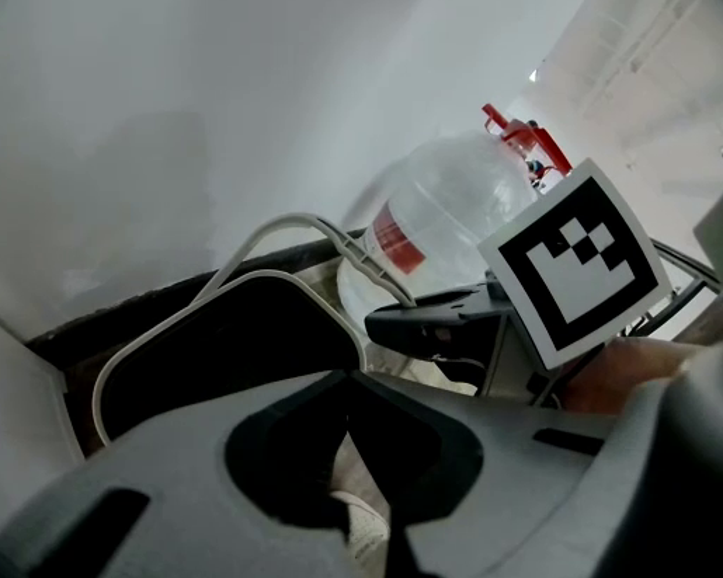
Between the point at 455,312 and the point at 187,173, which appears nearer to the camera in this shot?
the point at 455,312

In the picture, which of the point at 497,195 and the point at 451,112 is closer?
the point at 497,195

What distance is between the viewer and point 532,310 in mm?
81

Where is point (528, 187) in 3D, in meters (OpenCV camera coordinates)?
(0.282, -0.162, 0.283)

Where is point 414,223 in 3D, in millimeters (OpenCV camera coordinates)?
(92, -110, 345)

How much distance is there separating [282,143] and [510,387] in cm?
30.6

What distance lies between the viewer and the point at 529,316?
3.22 inches

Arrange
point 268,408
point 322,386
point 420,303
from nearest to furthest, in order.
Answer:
point 268,408 < point 322,386 < point 420,303

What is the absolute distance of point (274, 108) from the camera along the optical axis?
0.536ft

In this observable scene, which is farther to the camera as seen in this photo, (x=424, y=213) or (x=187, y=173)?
(x=424, y=213)

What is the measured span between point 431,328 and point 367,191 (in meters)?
0.392

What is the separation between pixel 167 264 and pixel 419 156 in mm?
458

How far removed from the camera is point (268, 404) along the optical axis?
0.068 meters

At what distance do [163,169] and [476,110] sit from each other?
711mm

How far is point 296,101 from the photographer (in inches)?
6.78

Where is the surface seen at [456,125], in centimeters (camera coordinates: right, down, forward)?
(26.1, -42.3, 44.4)

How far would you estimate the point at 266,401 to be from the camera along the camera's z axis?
7.0 centimetres

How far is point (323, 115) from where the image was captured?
211mm

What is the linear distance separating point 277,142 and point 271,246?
0.679ft

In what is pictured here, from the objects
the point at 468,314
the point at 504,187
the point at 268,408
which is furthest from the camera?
the point at 504,187

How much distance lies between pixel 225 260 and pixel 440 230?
1.165 feet

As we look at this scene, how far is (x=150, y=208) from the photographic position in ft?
0.490

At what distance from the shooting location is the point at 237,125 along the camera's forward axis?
15.3cm
